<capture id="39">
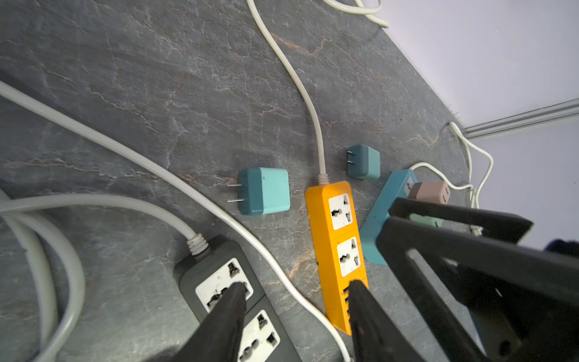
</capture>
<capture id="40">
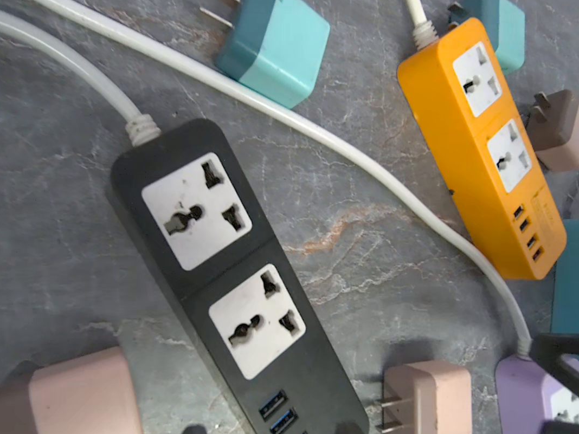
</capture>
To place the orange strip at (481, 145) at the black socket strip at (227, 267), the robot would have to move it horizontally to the left in the image.
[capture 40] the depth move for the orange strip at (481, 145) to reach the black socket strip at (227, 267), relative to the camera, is closer
